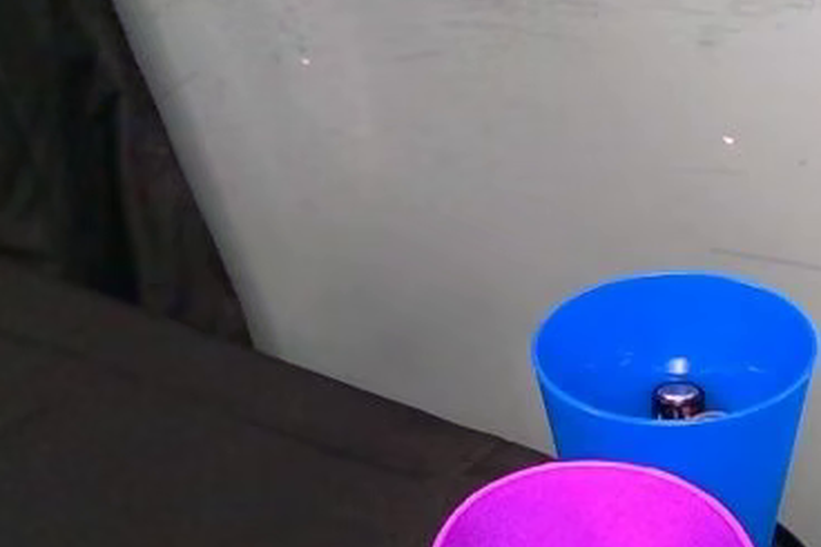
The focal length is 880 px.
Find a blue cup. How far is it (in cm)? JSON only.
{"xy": [728, 336], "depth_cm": 22.4}
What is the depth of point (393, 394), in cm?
103.4
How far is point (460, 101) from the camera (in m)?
0.733
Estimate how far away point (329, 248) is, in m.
0.944
